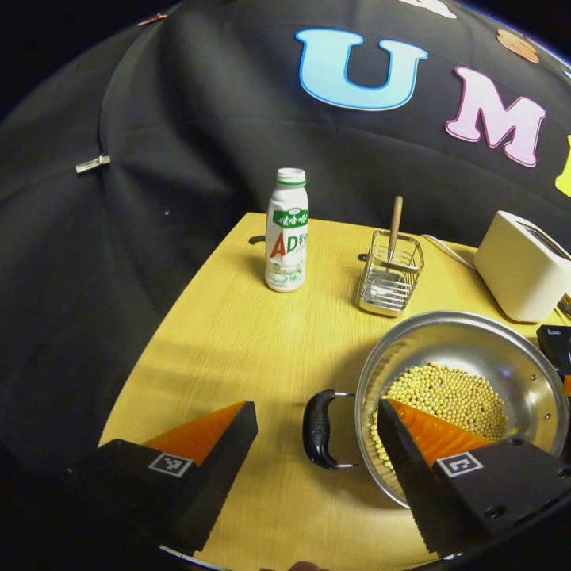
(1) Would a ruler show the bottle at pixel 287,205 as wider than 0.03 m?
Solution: Yep.
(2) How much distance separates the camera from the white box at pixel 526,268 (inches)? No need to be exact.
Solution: 14 in.
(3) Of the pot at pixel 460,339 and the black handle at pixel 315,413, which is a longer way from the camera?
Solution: The pot.
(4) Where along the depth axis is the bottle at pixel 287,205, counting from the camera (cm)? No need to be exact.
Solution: 30 cm.
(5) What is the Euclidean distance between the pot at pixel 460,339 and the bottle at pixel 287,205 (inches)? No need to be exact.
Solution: 12 in.
